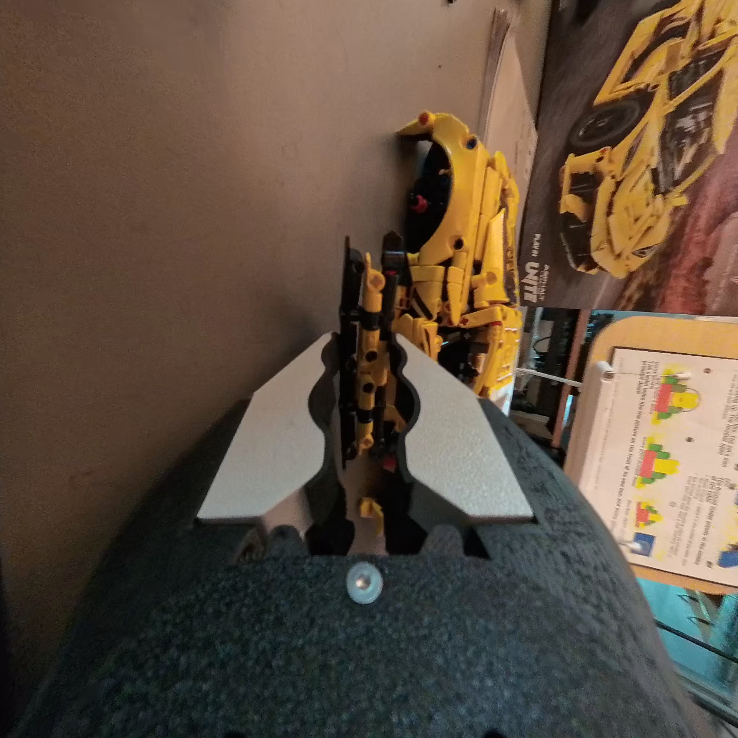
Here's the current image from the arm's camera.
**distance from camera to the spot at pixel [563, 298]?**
43.8 centimeters

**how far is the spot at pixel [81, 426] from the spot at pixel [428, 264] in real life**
15.5 centimeters

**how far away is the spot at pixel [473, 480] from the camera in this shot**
7.0 centimeters

